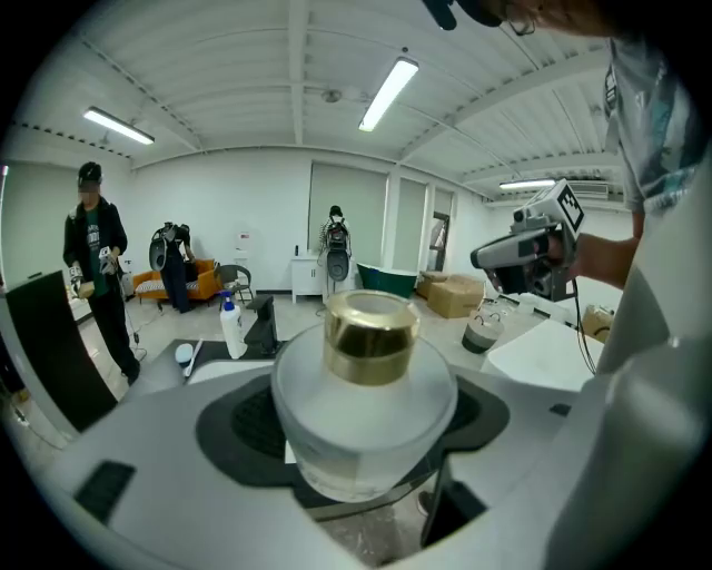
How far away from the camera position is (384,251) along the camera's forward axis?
133.43 inches

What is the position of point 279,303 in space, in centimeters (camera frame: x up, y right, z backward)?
(-29.9, -124.0, -257.0)

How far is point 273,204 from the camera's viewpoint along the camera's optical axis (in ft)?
8.336

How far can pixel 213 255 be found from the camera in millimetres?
2419

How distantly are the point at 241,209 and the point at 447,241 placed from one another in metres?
4.467

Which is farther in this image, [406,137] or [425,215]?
[425,215]

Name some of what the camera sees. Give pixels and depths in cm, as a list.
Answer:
- gold cap (368, 333): 5.8 cm

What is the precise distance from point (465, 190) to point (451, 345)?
3.835 metres

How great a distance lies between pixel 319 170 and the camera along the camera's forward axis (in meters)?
2.682

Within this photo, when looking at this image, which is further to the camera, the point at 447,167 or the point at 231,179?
the point at 447,167

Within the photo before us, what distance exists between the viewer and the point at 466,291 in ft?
7.826

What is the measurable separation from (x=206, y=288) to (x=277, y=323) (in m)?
1.370

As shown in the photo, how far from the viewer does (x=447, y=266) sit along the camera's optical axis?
3.928 metres

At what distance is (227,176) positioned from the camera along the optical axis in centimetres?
216.1

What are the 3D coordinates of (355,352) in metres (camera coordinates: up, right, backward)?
(-0.025, 0.000, -0.060)

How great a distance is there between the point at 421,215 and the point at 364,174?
150.4cm

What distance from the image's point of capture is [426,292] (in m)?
3.219

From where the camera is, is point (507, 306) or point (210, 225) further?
point (507, 306)
